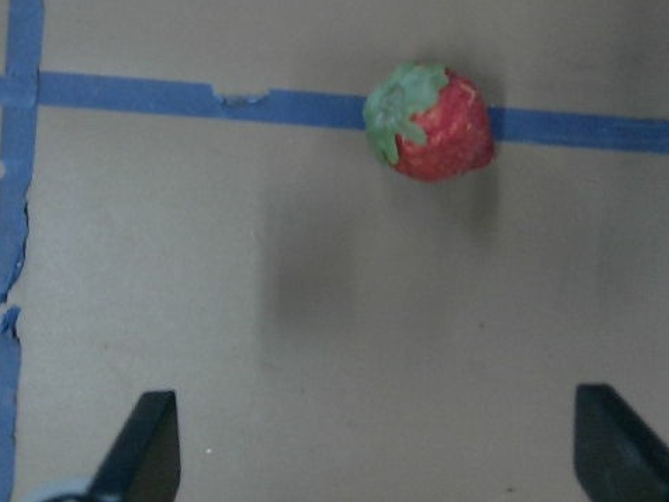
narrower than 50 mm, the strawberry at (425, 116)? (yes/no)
yes

